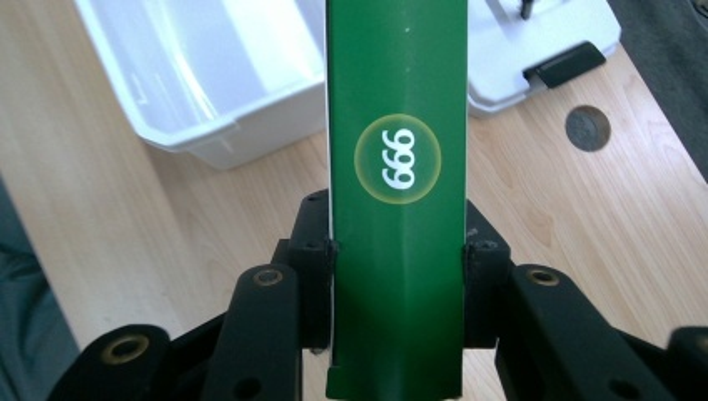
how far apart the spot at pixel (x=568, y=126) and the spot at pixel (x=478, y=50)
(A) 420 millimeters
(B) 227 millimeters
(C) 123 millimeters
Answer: C
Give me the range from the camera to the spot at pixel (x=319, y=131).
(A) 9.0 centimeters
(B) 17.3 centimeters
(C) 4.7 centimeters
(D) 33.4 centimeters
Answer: D
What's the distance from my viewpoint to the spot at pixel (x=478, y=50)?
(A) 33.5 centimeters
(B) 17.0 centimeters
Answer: A
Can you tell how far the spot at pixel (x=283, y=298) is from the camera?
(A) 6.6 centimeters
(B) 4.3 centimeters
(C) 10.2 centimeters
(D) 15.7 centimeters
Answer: A
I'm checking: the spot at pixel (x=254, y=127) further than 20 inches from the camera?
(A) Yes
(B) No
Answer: B
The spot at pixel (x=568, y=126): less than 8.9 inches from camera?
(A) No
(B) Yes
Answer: A
